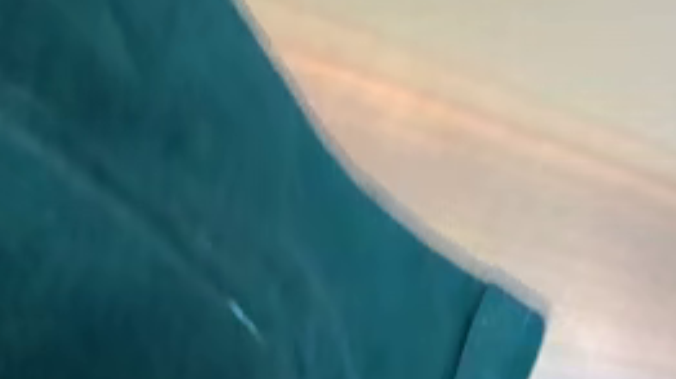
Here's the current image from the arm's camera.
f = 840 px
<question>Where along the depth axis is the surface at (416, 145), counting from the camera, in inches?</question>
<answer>20 in</answer>
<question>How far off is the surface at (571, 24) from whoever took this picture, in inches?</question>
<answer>20 in</answer>
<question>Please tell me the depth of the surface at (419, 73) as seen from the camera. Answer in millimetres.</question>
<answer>521 mm</answer>
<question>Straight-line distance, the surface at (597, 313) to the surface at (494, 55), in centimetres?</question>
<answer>17 cm</answer>
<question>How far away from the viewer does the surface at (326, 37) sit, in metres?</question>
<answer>0.48 m</answer>
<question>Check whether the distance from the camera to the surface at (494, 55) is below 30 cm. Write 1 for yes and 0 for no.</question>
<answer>0</answer>
